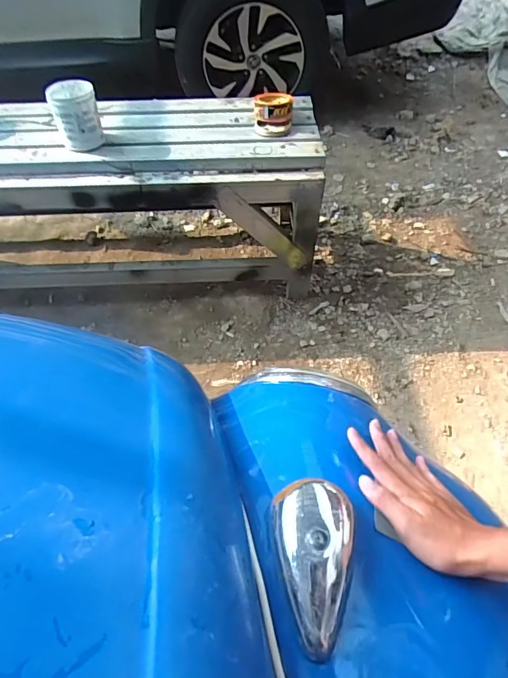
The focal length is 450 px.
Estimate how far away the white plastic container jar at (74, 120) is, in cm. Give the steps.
Opposite edges: (66, 80), (82, 152)
Real span ≈ 18.7 cm
Span in pixels = sqrt((82 - 66)^2 + (152 - 80)^2) = 74 px
Distance = focal length * real span / span in pixels = 450 * 18.7 / 74 = 113.7 cm
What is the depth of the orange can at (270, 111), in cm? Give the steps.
Opposite edges: (273, 92), (273, 136)
Real span ≈ 12.1 cm
Span in pixels = 136 - 92 = 44 px
Distance = focal length * real span / span in pixels = 450 * 12.1 / 44 = 123.8 cm
